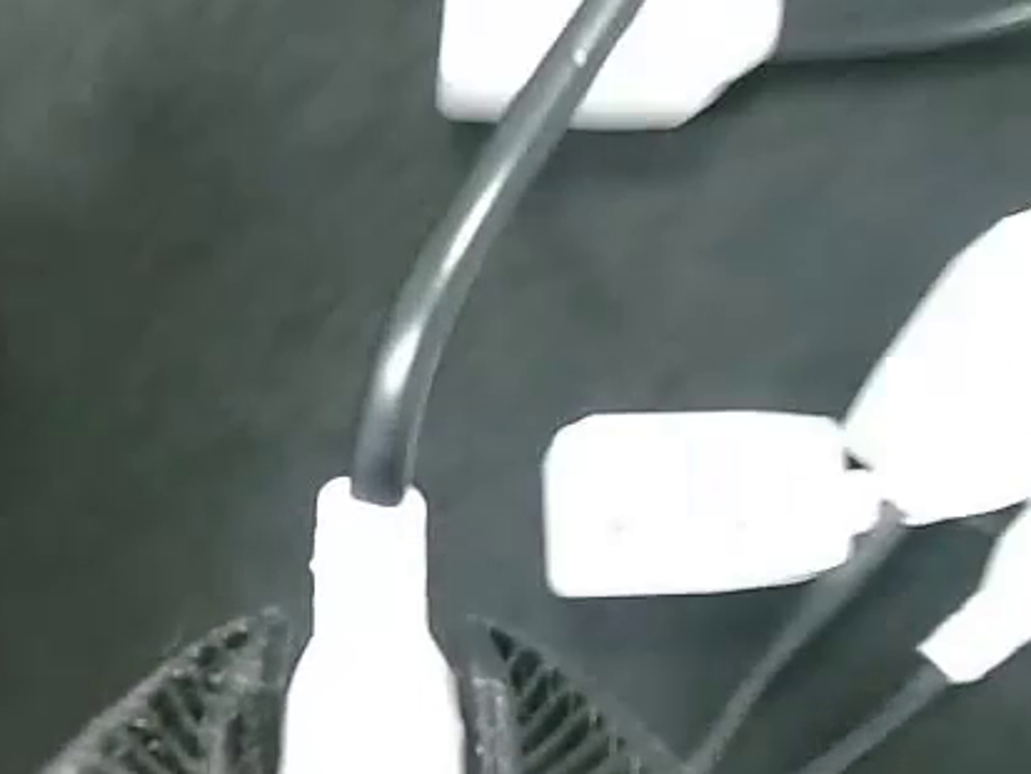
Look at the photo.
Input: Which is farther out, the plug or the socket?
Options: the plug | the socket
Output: the socket
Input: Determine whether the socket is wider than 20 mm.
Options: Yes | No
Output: Yes
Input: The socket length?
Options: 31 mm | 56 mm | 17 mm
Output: 56 mm
